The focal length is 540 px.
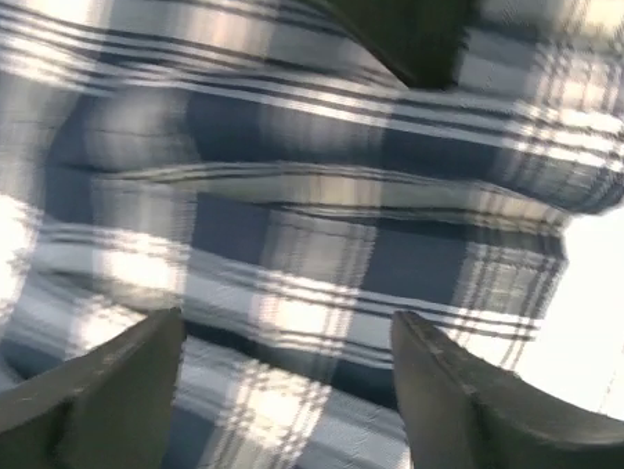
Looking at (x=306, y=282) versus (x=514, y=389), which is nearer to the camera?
(x=514, y=389)

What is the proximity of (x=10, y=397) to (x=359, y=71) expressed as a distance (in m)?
0.213

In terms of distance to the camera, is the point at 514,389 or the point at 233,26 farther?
the point at 233,26

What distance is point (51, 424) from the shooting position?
75 mm

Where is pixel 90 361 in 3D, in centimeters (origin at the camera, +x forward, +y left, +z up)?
(10.2, 4.3, -2.4)

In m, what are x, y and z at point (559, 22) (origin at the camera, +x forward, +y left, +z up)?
(0.254, -0.114, 0.098)

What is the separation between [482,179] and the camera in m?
0.235

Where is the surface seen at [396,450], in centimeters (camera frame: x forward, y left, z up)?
(23.8, -3.8, -9.7)

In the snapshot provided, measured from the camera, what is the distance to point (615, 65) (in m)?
0.249

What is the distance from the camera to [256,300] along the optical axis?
0.836 ft

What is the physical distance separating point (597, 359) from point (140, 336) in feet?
0.788

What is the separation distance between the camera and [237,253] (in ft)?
0.847

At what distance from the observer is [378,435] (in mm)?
240

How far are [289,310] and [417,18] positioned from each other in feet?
0.444

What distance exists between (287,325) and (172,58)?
0.139m

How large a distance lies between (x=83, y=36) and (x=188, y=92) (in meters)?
0.060

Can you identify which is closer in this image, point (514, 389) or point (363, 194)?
point (514, 389)

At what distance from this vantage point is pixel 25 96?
0.879 feet

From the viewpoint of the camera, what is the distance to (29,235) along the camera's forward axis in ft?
0.894

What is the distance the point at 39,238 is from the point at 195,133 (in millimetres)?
98

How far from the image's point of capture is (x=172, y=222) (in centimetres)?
26.5
